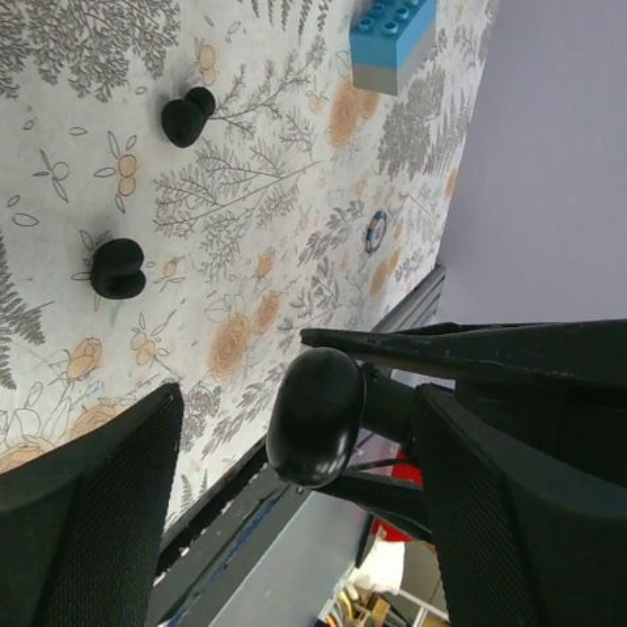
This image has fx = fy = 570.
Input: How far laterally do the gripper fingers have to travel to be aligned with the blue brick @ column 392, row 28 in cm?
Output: Right: 5.2 centimetres.
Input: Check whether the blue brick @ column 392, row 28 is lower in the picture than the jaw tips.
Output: No.
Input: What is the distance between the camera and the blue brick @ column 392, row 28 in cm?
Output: 33.6 centimetres.
